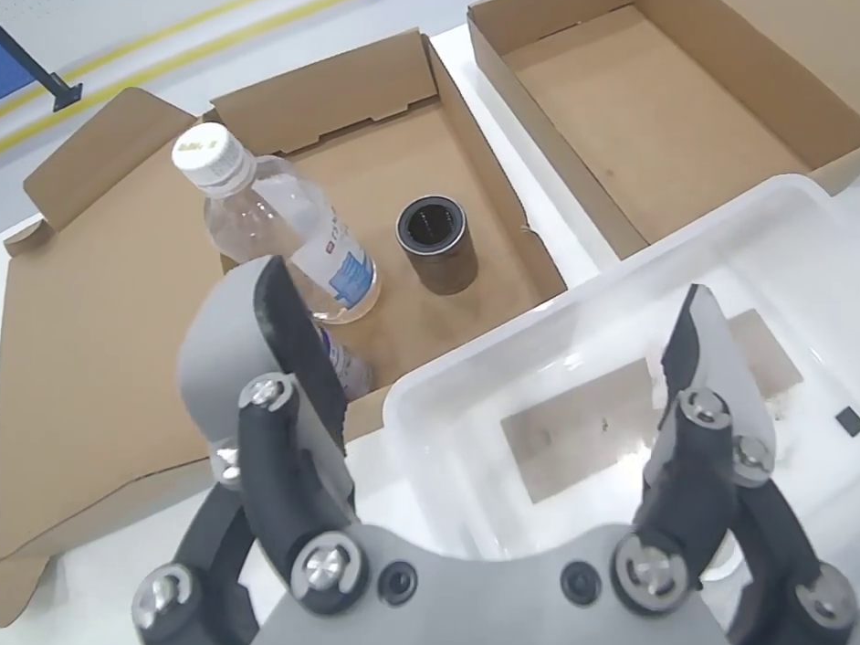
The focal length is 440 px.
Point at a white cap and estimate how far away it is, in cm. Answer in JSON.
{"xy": [207, 153], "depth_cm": 20.5}
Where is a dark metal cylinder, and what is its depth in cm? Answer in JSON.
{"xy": [435, 216], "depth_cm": 32.7}
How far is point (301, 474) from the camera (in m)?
0.08
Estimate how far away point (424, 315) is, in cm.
35.7
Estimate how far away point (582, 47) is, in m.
0.48
